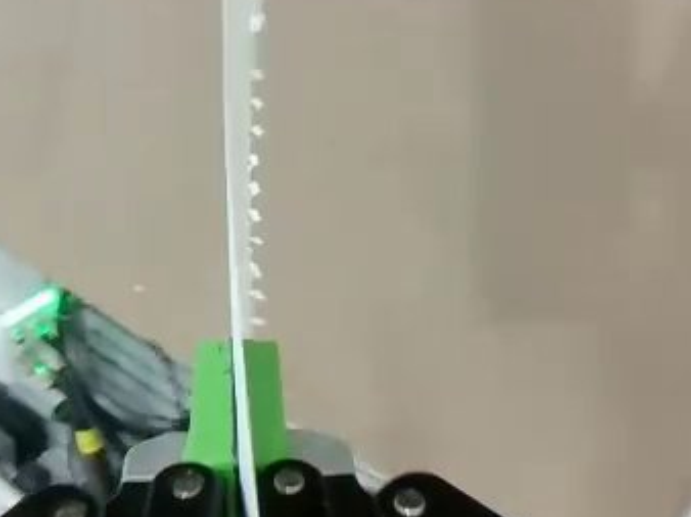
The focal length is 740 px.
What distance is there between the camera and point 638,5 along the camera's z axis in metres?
0.34

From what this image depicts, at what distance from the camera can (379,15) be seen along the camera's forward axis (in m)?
0.41

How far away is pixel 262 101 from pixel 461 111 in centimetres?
13.5

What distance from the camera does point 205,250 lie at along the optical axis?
53.7 centimetres

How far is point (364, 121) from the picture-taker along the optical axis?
438 mm

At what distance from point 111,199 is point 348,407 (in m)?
0.25

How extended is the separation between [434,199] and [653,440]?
0.645ft

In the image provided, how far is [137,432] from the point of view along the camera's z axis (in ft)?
2.88

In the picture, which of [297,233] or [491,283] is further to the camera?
[297,233]

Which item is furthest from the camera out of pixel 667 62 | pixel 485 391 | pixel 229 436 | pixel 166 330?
pixel 166 330

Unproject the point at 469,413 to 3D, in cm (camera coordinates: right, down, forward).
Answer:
(8.0, 10.1, 47.0)

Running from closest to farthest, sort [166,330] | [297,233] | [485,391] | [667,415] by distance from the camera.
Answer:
[667,415], [485,391], [297,233], [166,330]

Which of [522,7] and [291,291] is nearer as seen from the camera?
[522,7]

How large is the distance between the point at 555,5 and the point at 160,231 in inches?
13.25

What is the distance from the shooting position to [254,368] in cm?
12.8

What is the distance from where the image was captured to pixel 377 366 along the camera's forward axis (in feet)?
1.62

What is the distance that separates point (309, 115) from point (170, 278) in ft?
0.62

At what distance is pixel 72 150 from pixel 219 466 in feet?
1.71

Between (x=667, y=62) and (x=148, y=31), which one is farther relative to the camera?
(x=148, y=31)

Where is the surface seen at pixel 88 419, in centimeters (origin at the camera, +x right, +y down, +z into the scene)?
(-30.2, 19.5, 83.6)

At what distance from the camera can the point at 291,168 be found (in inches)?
18.76

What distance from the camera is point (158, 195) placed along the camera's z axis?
543 millimetres

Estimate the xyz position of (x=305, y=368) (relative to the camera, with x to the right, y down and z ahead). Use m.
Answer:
(-0.028, 0.079, 0.526)
